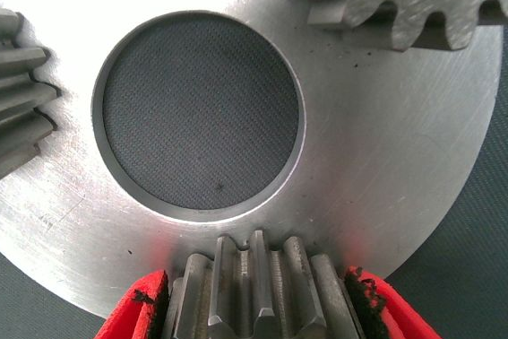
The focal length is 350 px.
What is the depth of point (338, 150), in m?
0.085
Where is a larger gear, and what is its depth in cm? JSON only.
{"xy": [262, 330], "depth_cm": 6.8}
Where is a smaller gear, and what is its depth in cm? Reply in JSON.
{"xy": [393, 13], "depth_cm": 4.9}
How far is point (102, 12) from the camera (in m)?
0.072
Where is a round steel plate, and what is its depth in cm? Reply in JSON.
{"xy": [393, 124], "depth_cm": 8.2}
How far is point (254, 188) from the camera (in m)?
0.096
